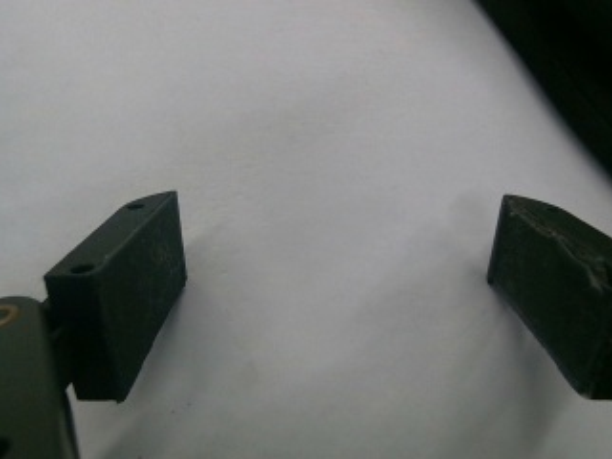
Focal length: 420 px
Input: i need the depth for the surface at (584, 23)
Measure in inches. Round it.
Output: 5 in.
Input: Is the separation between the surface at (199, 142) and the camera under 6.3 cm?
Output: No.
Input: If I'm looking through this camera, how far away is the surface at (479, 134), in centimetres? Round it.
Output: Around 12 cm.
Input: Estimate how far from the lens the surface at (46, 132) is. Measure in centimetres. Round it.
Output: Around 12 cm.
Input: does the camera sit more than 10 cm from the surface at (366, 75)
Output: Yes.
